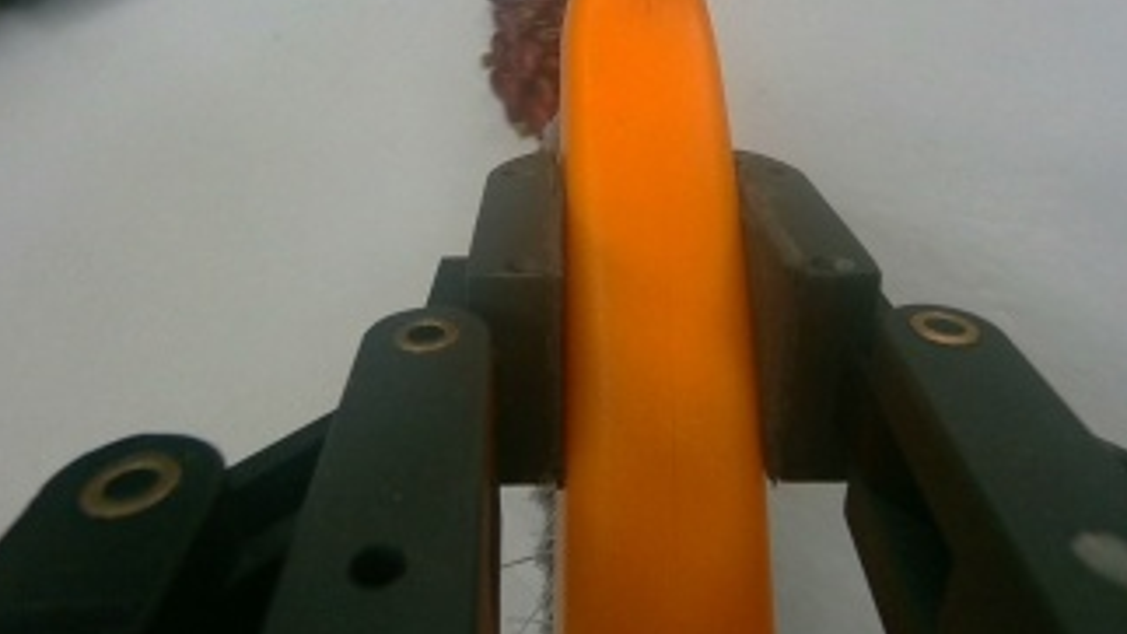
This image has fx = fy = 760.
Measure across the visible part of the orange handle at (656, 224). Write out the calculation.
True size: about 2.0 cm
Edge pixels: (568, 224), (736, 224)
Size in pixels = 736 - 568 = 168 px
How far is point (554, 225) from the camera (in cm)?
8.8
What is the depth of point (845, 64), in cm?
22.0
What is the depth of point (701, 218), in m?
0.09
